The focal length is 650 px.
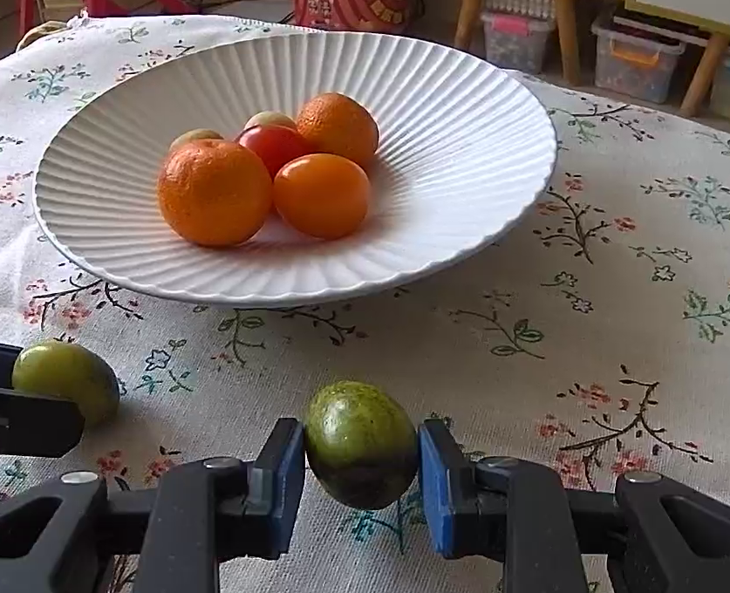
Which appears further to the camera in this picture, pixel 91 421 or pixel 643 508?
pixel 91 421

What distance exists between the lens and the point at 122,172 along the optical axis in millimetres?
259

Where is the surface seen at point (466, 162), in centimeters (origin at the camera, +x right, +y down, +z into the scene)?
(4.1, -5.4, 25.5)

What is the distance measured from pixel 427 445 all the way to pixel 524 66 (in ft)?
3.76

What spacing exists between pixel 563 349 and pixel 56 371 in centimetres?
16.2

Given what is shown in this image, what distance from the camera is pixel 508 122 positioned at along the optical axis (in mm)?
259

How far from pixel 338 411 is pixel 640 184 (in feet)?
0.73

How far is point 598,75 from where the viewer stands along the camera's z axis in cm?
107.5

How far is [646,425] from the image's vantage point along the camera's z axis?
7.44 inches

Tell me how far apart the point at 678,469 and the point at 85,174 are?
242 millimetres

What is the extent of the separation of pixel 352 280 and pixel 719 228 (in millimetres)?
191

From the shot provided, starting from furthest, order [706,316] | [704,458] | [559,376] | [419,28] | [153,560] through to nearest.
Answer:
[419,28], [706,316], [559,376], [704,458], [153,560]

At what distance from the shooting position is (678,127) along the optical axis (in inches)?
13.35

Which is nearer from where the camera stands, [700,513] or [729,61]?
[700,513]

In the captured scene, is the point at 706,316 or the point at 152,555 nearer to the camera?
the point at 152,555

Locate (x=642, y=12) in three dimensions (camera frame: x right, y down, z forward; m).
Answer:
(0.455, -0.462, 0.922)

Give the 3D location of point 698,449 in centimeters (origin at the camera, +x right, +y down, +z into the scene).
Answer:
(10.4, 4.8, 18.1)

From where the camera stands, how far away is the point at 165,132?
0.29 meters

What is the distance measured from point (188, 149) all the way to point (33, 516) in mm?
164

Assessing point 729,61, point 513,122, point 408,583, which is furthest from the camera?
point 729,61

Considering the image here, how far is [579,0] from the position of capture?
1.01 m

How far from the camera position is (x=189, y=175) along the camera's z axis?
21.3 centimetres

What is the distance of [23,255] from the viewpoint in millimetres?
253
